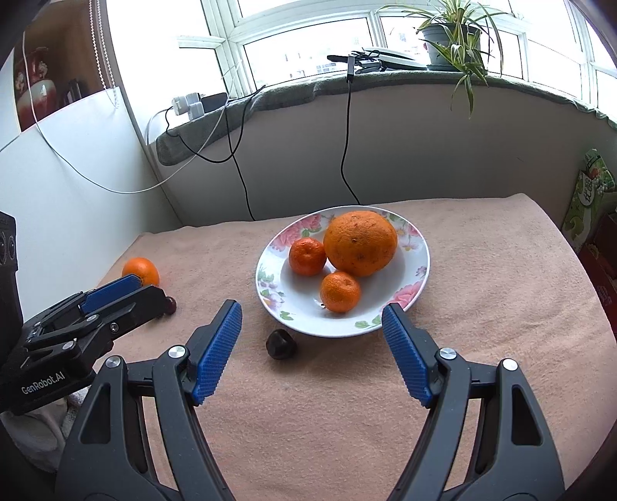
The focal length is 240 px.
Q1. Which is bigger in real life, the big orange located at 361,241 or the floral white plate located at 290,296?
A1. The floral white plate

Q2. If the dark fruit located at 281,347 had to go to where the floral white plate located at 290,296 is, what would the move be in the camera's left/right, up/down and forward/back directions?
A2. 0.4 cm right, 3.5 cm up and 4.4 cm forward

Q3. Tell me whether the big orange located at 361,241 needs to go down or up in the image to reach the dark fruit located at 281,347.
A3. Down

